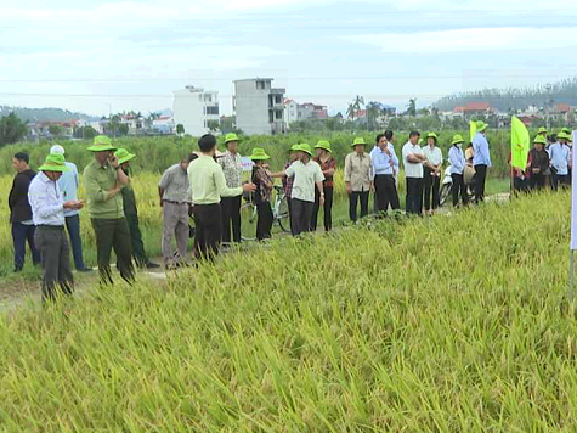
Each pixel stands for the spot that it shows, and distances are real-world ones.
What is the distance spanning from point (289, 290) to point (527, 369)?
223cm

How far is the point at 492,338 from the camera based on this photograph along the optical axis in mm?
4337

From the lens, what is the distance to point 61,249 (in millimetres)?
7239

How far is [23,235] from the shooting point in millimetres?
9727

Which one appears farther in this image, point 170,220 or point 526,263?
point 170,220

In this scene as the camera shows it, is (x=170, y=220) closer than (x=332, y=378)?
No

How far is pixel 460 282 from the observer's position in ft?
18.0

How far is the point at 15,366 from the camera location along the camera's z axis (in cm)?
450

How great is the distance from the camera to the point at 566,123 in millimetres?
74678

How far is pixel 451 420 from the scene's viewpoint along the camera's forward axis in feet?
10.8

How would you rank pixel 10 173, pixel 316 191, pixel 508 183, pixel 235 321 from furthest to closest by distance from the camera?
pixel 10 173, pixel 508 183, pixel 316 191, pixel 235 321

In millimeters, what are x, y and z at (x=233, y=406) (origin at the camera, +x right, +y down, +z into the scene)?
(-258, 898, 3676)

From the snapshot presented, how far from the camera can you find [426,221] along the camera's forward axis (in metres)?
9.11

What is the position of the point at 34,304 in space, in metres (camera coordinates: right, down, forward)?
(-2.01, 0.70, 6.12)

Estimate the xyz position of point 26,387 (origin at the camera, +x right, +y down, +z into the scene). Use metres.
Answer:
(-1.39, 0.90, 4.09)

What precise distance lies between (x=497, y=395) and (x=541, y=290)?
73.1 inches

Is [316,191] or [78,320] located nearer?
[78,320]

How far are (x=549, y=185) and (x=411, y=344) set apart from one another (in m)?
11.4

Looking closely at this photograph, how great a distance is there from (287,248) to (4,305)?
2671mm

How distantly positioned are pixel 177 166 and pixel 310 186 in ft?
6.45

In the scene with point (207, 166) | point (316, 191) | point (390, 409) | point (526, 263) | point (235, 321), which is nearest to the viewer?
point (390, 409)

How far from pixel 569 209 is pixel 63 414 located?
7312 millimetres

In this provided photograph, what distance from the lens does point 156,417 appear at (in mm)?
3550
